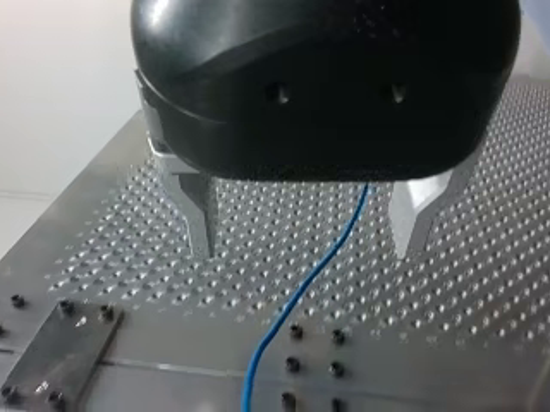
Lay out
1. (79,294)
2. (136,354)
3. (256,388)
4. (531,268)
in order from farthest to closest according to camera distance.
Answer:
1. (531,268)
2. (79,294)
3. (136,354)
4. (256,388)

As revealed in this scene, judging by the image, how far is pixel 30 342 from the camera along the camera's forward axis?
14.27 inches

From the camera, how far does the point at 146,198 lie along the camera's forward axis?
532 mm

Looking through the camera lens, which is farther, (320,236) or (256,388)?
(320,236)

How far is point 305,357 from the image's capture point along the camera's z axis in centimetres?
35.7

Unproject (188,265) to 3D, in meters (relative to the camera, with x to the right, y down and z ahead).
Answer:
(-0.074, 0.050, 0.440)

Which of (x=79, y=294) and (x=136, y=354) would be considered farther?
(x=79, y=294)

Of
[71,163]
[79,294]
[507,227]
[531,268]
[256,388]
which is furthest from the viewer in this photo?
[71,163]

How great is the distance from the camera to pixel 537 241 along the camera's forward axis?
48.6cm

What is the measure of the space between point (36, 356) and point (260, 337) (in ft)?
0.497

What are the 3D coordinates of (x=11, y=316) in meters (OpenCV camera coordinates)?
(-0.195, 0.082, 0.383)

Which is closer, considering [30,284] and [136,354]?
[136,354]

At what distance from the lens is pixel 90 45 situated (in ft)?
4.728

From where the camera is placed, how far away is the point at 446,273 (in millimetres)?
440

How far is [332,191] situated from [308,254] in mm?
116

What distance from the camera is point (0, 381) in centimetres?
33.3

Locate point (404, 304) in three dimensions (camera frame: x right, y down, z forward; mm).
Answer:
(101, 77, 407)

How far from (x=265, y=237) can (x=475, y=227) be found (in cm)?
20.2

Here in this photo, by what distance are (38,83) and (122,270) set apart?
1.302 meters

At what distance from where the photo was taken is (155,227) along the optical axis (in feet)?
1.603

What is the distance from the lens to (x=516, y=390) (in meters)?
0.340

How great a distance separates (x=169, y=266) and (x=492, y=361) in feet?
0.851

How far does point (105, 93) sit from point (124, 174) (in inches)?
40.91
